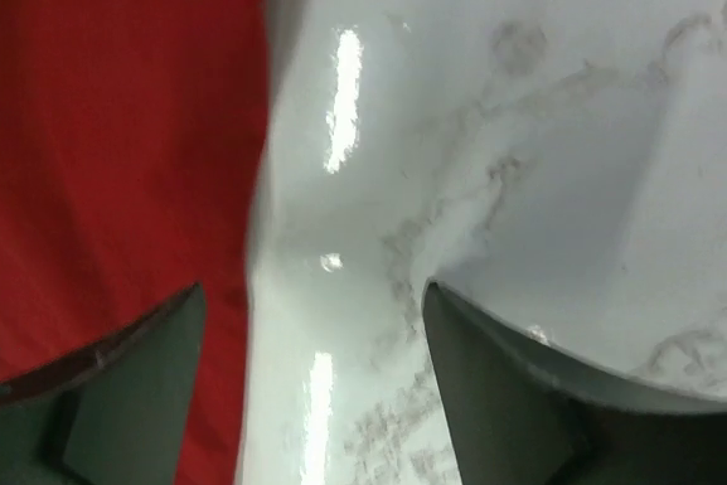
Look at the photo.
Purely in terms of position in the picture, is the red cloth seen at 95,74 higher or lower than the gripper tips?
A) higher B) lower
A) higher

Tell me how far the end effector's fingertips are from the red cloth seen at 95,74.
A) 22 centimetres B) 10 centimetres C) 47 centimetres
B) 10 centimetres

